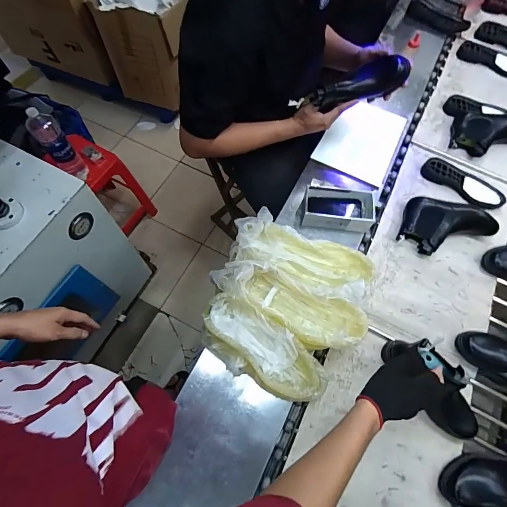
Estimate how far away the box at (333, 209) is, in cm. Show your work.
Edges: (302, 205), (375, 213)
Actual span ≈ 19.6 cm
Span in pixels = √((375 − 302)² + (213 − 205)²) = 73 px
Focal length ≈ 310 px
Distance = focal length × actual span / span in pixels = 310 × 19.6 / 73 = 83.2 cm
